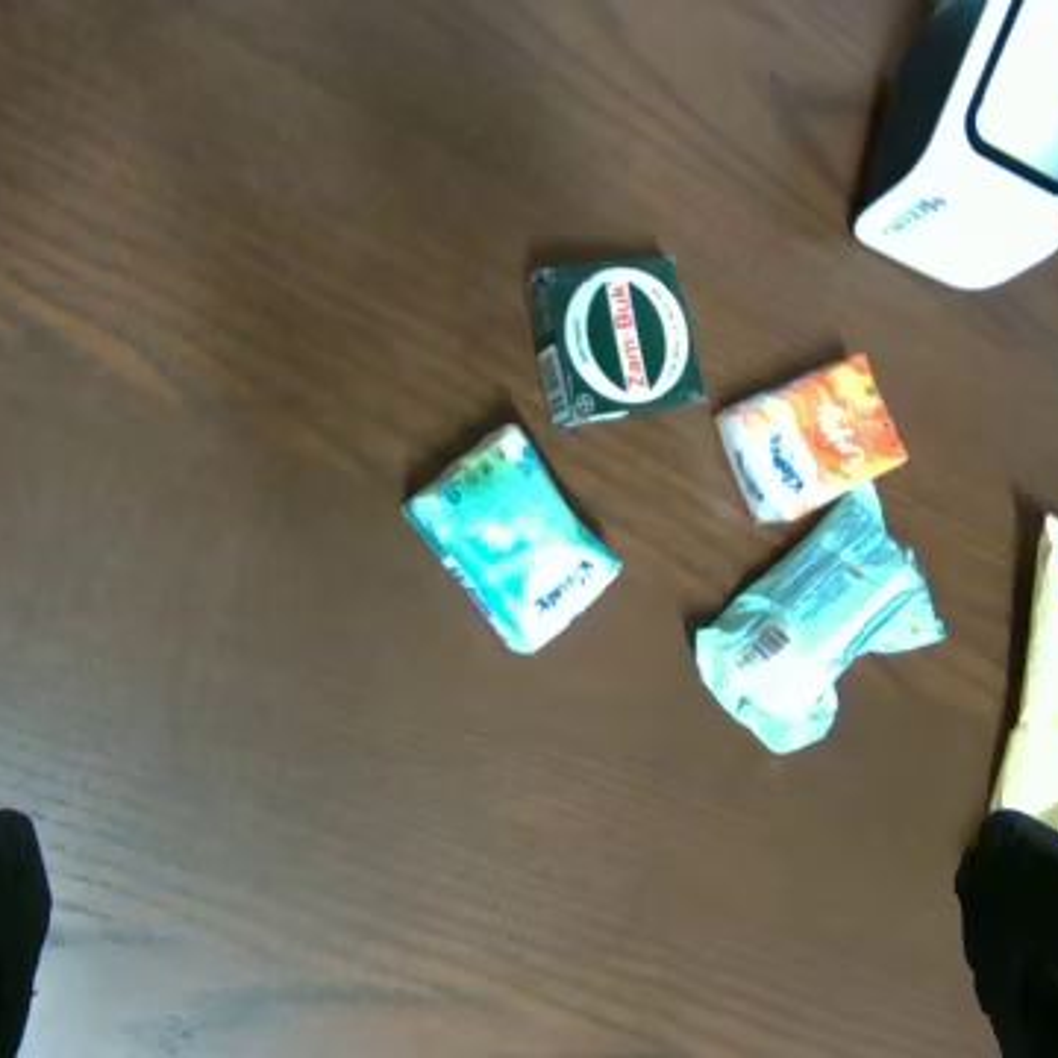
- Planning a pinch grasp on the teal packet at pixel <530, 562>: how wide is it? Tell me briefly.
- Looks like 4.9 centimetres.
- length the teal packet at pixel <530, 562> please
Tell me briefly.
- around 7.4 centimetres
